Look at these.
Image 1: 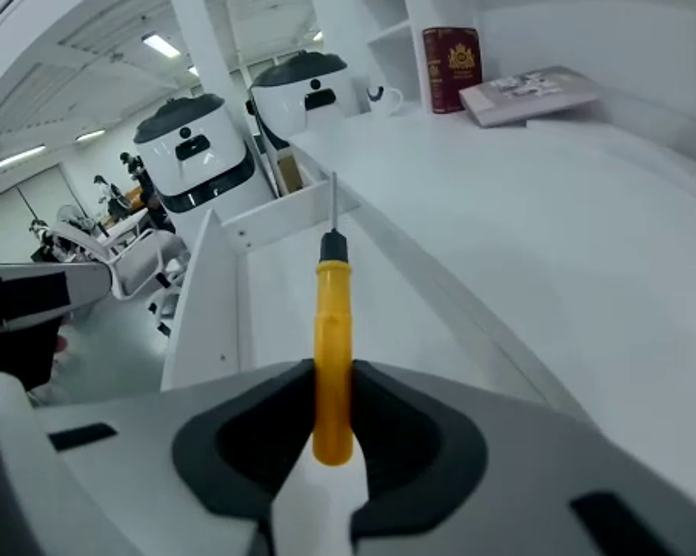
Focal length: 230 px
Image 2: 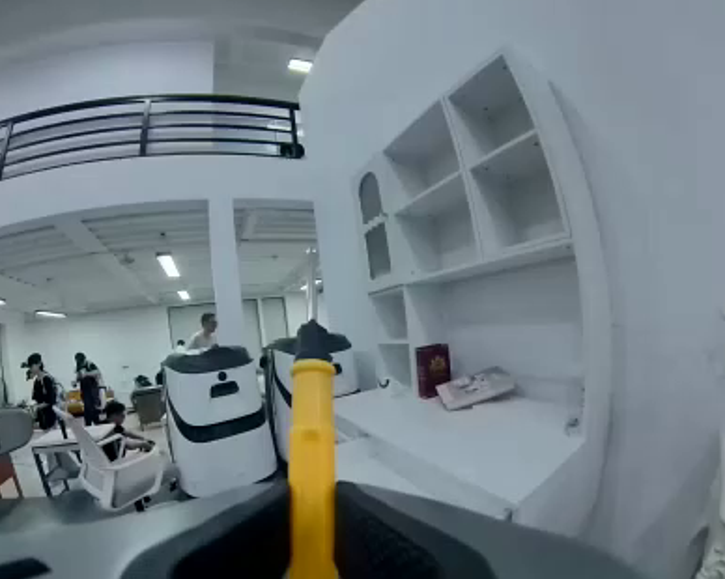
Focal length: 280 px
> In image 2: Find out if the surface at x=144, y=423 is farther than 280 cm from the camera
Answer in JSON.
{"value": true}
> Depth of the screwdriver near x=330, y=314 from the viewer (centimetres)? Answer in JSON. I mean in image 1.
{"value_cm": 11.3}
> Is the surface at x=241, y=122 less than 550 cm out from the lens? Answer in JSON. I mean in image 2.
{"value": true}
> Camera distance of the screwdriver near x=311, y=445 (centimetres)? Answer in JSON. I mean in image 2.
{"value_cm": 9.5}
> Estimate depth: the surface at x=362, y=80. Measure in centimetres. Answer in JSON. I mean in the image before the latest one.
{"value_cm": 110.8}
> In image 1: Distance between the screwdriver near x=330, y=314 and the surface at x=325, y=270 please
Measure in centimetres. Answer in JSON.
{"value_cm": 2.3}
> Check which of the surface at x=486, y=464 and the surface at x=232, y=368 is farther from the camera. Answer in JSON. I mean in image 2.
{"value": "surface at x=232, y=368"}
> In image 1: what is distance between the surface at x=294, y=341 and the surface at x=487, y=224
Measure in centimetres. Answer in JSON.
{"value_cm": 25.1}
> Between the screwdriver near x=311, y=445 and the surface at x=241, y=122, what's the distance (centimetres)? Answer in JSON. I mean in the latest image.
{"value_cm": 350.7}
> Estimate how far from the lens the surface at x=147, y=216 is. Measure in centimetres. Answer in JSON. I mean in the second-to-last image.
{"value_cm": 185.9}
